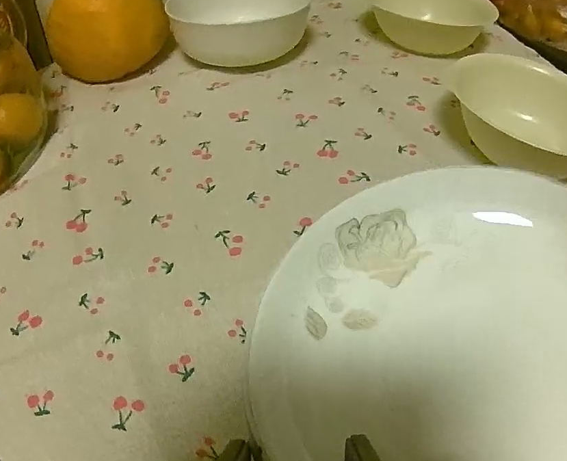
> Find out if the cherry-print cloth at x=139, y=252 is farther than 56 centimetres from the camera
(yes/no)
no
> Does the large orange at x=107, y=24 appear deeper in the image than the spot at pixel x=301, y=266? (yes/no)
yes
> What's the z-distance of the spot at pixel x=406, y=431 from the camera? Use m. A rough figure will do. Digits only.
0.18
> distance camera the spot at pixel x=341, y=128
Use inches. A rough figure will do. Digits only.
13
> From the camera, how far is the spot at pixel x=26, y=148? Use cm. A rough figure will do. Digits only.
32
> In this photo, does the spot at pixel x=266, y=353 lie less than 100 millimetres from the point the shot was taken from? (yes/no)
no
